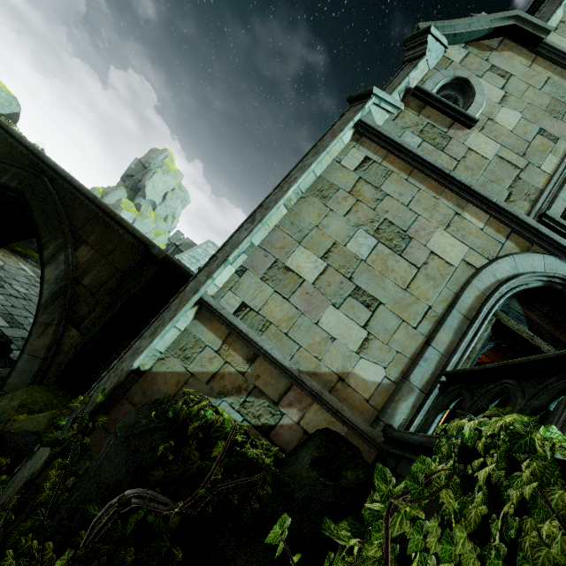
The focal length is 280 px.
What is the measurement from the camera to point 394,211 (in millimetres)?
5145

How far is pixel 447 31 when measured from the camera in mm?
6270

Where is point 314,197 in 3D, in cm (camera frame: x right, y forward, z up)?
(58, 520, 157)

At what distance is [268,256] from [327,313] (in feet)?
4.61

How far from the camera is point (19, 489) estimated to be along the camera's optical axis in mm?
3766

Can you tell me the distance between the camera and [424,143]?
5797mm

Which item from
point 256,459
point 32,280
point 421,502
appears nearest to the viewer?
point 421,502

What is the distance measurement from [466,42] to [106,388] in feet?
33.3

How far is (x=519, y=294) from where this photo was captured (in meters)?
4.82

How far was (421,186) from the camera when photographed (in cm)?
529

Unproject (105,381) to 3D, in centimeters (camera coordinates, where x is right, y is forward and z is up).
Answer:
(-275, 438, -153)

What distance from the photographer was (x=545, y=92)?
617 cm

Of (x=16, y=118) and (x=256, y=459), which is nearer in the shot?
(x=256, y=459)

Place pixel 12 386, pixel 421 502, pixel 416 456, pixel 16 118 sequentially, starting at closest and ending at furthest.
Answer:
pixel 421 502 < pixel 416 456 < pixel 12 386 < pixel 16 118

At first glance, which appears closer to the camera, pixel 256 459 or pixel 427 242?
pixel 256 459

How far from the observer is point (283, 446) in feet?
13.6

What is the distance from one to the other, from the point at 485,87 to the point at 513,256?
4.09 meters

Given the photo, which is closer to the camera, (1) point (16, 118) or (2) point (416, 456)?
(2) point (416, 456)

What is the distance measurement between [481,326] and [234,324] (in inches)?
156

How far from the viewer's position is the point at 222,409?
13.9 feet

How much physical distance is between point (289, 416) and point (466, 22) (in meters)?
8.93

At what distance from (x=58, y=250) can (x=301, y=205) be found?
259 inches

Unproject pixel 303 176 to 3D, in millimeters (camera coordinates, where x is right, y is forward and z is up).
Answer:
(372, 5062, 1906)
